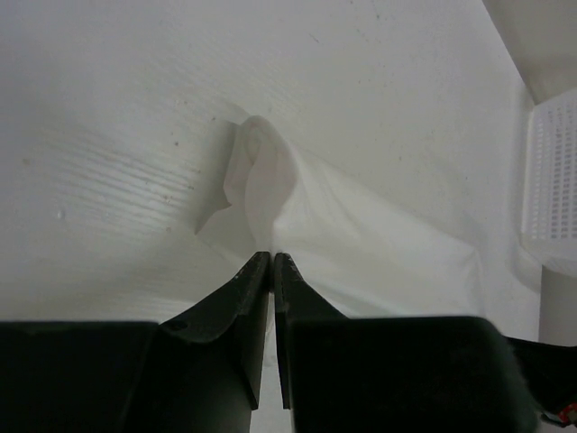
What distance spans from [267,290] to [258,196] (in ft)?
0.404

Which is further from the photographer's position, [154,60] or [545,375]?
[545,375]

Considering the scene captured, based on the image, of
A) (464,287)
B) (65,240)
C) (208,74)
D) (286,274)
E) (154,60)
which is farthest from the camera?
(464,287)

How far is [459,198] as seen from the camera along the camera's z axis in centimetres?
42.9

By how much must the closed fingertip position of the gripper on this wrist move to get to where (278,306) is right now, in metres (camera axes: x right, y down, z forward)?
(0.004, 0.005, -0.059)

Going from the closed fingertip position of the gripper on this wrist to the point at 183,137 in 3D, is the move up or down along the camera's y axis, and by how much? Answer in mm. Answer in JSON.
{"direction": "up", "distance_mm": 62}

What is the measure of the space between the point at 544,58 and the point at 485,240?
1.218ft

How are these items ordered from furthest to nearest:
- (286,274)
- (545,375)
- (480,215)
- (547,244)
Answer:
1. (547,244)
2. (480,215)
3. (545,375)
4. (286,274)

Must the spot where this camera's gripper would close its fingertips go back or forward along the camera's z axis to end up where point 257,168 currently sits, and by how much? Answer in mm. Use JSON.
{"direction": "forward", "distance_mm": 68}

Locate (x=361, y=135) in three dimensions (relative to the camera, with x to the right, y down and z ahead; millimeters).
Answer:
(68, -73, 298)

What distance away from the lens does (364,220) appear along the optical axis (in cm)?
28.9

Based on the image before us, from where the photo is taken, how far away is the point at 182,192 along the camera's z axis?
189 mm

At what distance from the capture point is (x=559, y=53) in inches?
23.13

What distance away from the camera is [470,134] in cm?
45.7

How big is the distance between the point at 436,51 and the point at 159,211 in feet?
1.230

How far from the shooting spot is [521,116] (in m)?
0.614

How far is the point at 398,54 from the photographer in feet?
1.118

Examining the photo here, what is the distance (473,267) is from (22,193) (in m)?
0.477

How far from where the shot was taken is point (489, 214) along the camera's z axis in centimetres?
49.9

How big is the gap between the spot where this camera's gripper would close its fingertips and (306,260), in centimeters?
9.3

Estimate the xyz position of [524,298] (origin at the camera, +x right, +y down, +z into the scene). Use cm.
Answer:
(42.5, 13.4, 61.0)

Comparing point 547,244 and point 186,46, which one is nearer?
point 186,46

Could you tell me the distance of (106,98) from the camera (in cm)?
16.5

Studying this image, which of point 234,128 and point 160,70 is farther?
point 234,128

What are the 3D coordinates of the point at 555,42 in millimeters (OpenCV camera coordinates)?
(446, -291, 568)

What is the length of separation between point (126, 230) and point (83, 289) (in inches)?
1.27

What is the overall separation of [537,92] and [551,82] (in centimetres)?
2.4
